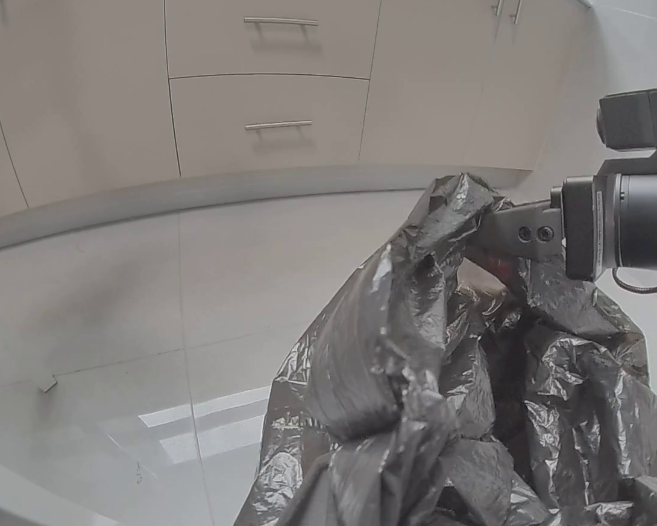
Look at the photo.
the spot at pixel (569, 159) camera distance: 955 mm
the spot at pixel (340, 17) camera distance: 596 mm
the spot at pixel (87, 333) camera distance: 450 mm
the spot at pixel (287, 160) camera distance: 766 mm
the spot at pixel (325, 222) camera distance: 799 mm
the spot at pixel (201, 45) camera distance: 542 mm
the spot at pixel (404, 29) depth value: 653 mm
the spot at pixel (325, 222) distance from the spot at pixel (569, 159): 959 mm
